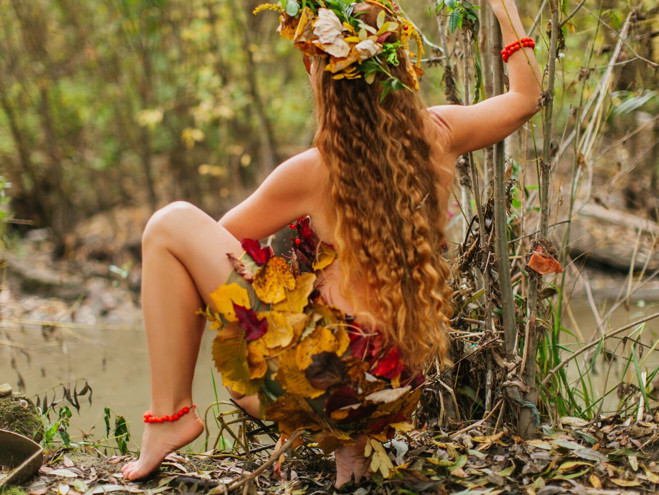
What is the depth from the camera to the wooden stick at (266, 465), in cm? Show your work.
Edge pixels: (225, 492), (303, 431)
Physical size parallel to the image plane ≈ 23.0 cm
Size in the image = √((303 - 225)² + (492 - 431)²) = 99 px
Focal length ≈ 650 px
Depth = focal length · physical size / size in the image = 650 · 23.0 / 99 = 151.0 cm
